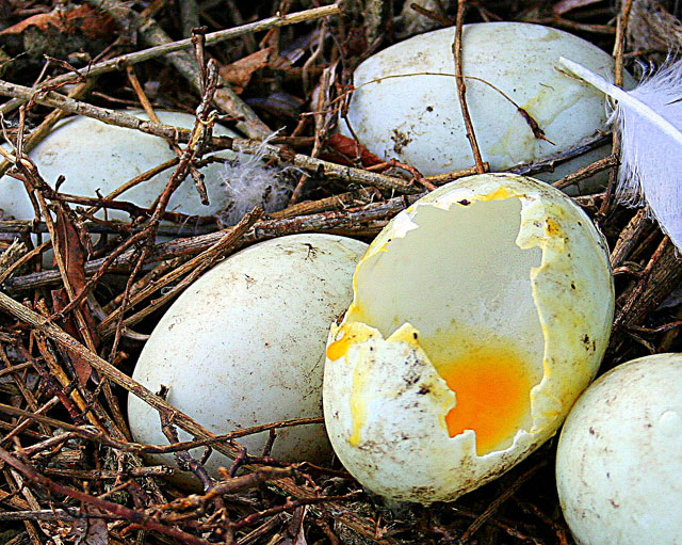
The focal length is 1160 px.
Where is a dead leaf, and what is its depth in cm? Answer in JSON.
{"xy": [77, 283], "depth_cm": 28.2}
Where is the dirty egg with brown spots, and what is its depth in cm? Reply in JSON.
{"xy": [467, 337], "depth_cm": 25.1}
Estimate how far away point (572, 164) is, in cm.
29.7
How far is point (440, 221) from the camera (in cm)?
25.0
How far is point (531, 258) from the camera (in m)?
0.251
